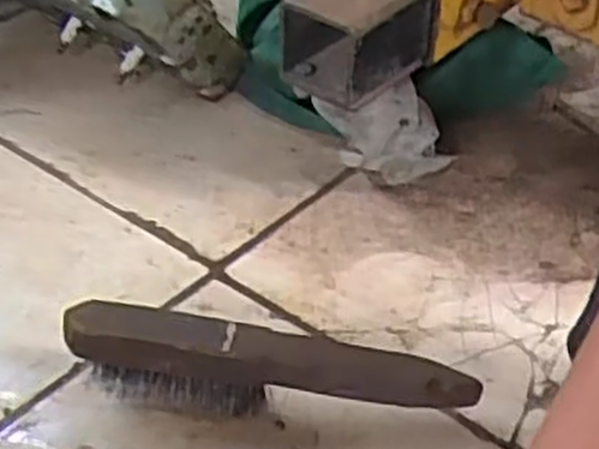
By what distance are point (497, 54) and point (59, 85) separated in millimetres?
365

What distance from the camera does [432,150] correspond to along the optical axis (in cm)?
72.9

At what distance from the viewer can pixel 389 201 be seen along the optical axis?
73.8cm

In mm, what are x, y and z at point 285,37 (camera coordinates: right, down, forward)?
(-10, -128, 670)

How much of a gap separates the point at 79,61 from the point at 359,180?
27.7 centimetres

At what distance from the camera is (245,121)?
812 millimetres

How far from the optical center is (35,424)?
561mm

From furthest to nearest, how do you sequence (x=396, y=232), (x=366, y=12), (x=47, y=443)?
(x=396, y=232), (x=366, y=12), (x=47, y=443)

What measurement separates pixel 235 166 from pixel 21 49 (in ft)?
0.794

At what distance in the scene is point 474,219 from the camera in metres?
0.729

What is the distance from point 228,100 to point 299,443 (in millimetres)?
349

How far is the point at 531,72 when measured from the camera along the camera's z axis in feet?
2.585

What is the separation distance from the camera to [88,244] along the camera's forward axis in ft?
2.259

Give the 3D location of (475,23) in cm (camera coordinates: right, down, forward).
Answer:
(13.1, -14.9, 71.3)

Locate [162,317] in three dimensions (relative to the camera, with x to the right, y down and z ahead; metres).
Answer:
(-0.079, 0.054, 0.563)

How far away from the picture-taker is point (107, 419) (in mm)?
564

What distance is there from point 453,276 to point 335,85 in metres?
0.157

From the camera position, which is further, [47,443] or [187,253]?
[187,253]

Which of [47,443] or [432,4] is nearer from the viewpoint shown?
[47,443]

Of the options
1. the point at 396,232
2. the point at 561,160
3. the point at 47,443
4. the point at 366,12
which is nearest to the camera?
the point at 47,443

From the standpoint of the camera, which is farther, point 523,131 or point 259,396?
point 523,131

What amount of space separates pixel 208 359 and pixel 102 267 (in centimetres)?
16.2

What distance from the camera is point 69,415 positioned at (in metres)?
0.565
